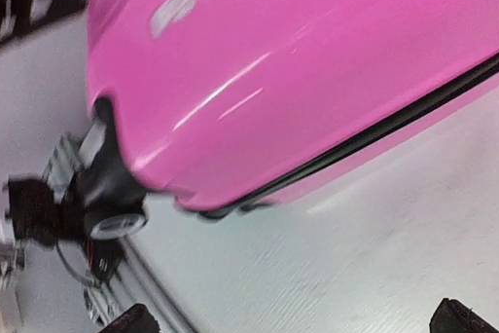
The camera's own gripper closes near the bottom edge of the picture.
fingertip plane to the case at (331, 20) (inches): 3.3
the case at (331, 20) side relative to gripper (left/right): right
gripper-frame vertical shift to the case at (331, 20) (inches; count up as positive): 3.2
